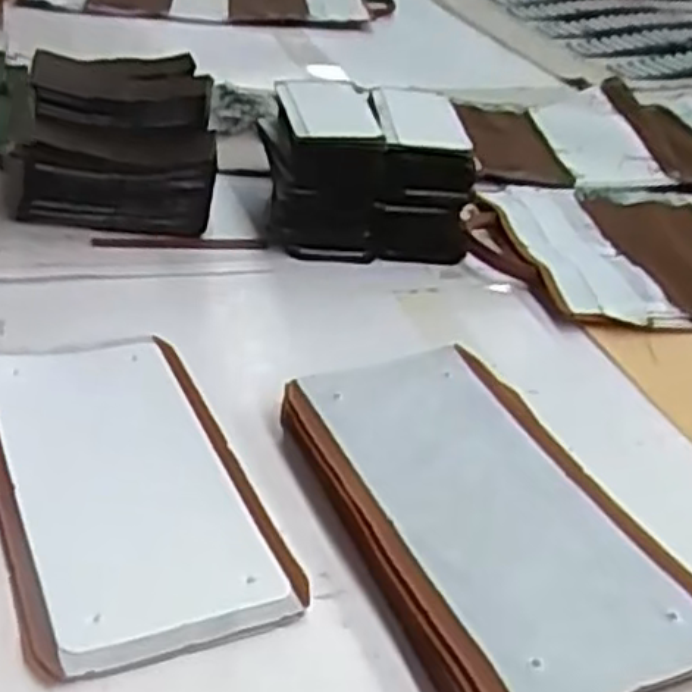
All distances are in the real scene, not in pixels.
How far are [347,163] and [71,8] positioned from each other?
0.813 metres

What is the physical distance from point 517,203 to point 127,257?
1.167ft

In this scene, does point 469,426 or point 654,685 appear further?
point 469,426

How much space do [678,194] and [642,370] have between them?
13.26 inches

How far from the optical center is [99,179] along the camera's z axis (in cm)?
72.4

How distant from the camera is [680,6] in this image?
1.609m

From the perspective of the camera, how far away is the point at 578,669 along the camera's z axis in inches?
15.93

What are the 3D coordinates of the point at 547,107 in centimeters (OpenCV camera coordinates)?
(24.3, -28.7, 113.2)

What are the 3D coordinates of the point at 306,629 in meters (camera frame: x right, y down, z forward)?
(-0.019, 0.133, 0.440)

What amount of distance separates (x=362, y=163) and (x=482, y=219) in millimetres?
134

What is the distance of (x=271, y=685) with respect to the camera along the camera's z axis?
41.1cm

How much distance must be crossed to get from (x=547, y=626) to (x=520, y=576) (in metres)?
0.033

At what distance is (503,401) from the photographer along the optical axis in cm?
58.3

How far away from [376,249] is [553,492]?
1.025 ft

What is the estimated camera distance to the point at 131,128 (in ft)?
2.536

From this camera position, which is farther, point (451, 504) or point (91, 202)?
point (91, 202)

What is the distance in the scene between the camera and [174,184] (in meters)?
0.729

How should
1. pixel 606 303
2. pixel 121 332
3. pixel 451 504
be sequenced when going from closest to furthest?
pixel 451 504
pixel 121 332
pixel 606 303

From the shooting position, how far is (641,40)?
1.450 meters

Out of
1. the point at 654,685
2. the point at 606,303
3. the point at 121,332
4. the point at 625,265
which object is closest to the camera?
the point at 654,685

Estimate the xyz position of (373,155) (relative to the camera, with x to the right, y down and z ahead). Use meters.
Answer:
(0.022, -0.151, 0.736)

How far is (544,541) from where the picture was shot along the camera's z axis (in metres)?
0.475

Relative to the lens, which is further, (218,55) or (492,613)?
(218,55)
